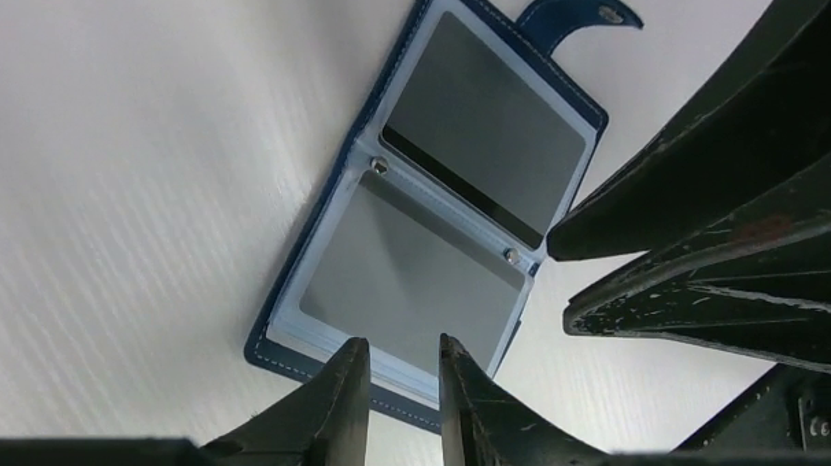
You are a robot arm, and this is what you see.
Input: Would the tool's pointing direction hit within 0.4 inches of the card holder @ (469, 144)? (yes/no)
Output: No
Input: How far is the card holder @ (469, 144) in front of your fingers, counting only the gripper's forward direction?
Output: 9 centimeters
